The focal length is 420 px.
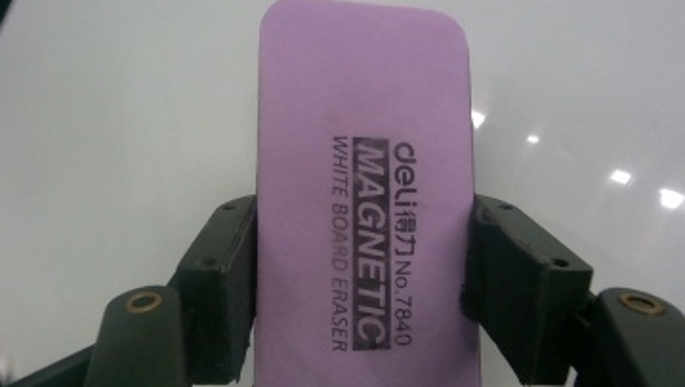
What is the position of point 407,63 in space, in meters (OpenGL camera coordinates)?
(0.014, 0.029, -0.093)

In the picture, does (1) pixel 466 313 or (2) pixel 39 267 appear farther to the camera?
(2) pixel 39 267

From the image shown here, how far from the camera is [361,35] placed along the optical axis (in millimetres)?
92

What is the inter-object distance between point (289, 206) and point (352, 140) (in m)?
0.02

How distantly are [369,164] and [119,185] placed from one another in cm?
15.3

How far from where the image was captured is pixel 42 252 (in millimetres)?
192

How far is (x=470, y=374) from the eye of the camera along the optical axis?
3.57 inches

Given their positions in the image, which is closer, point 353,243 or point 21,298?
point 353,243

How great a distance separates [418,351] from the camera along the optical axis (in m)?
0.09

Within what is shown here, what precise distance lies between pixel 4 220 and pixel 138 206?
7.8cm

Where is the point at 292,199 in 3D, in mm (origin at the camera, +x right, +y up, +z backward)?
(-10, -1, -86)

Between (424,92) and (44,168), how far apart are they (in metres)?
0.20

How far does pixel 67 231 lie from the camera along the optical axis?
0.19m

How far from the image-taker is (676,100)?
175 mm

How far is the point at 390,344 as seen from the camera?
0.09 metres

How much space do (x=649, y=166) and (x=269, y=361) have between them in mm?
171

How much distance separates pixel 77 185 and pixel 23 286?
5.4 cm

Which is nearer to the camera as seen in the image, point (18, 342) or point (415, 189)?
point (415, 189)

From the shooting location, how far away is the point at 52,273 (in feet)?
0.61

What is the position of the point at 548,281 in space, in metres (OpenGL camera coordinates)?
(0.033, -0.014, -0.068)

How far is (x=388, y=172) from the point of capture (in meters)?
0.09
